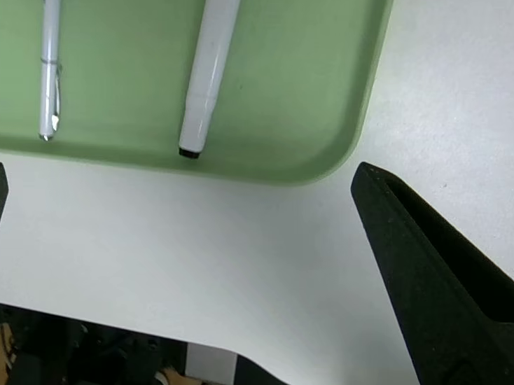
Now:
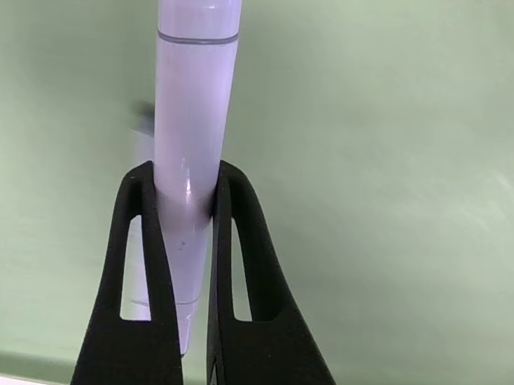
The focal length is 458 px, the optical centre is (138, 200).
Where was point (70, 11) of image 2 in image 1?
out of view
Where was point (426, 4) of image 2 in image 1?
out of view
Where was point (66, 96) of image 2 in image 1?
out of view
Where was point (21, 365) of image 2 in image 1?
out of view
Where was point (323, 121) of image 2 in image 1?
out of view
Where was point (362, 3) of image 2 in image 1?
out of view
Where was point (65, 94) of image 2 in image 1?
out of view
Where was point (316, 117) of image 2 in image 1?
out of view
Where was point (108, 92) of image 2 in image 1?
out of view
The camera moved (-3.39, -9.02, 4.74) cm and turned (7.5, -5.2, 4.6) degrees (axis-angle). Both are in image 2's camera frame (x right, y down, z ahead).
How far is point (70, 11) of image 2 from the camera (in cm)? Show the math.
Same point in image 1: out of view, so can't triangulate
Depth by eye: about 19.4 cm
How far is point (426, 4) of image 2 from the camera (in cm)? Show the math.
Same point in image 1: out of view, so can't triangulate
Depth by eye: about 15.6 cm
